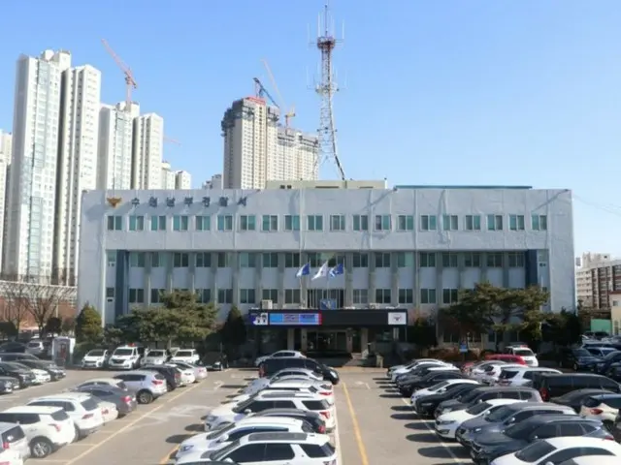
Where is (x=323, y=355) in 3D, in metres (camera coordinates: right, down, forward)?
(1.06, 9.96, 56.09)

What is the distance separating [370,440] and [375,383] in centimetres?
1981

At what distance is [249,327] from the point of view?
192ft

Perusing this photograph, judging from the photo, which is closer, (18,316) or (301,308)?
(301,308)

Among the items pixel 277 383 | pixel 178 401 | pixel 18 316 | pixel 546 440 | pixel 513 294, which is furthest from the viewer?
pixel 18 316

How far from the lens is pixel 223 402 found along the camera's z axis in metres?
31.1

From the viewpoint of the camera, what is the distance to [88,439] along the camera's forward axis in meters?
21.6

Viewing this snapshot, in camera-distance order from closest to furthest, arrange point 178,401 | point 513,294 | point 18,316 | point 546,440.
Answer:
point 546,440, point 178,401, point 513,294, point 18,316

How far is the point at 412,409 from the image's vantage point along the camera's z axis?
93.9ft

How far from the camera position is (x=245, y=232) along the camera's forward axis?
6016 cm

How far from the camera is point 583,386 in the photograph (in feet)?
90.4

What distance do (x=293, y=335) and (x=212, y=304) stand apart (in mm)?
7636

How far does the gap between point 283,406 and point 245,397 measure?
4.15 meters

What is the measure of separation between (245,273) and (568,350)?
27.2 meters

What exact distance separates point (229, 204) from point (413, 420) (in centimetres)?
3777

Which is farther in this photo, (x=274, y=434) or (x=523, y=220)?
(x=523, y=220)

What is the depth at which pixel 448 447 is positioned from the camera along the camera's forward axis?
20.4m

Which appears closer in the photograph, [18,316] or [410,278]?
[410,278]

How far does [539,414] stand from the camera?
18.9 m

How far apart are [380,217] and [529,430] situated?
4313 centimetres

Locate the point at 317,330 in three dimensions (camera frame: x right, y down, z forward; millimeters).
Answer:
(620, 8394, 58906)

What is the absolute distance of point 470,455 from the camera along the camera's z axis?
19.1 m

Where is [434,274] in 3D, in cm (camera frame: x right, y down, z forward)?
(1075, 367, 6006)
